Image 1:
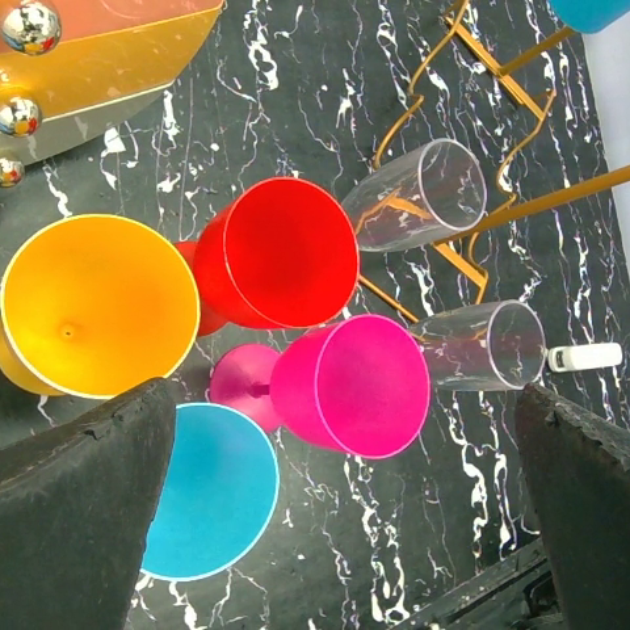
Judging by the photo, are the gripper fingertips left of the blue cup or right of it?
right
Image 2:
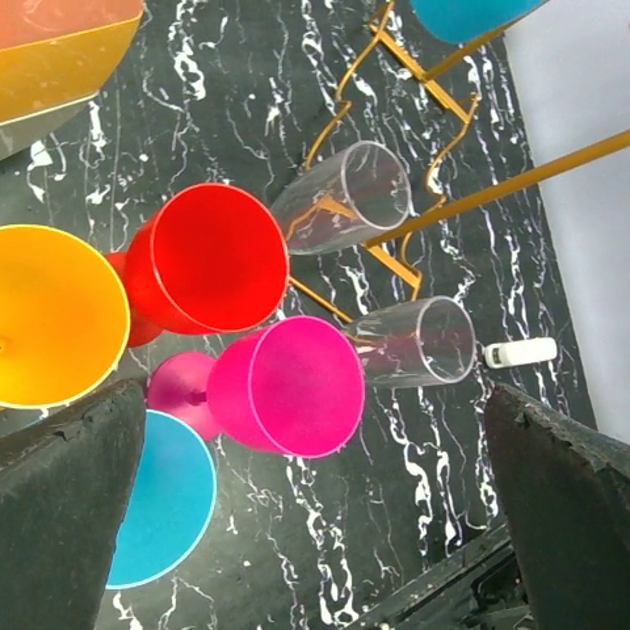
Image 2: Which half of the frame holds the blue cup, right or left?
left
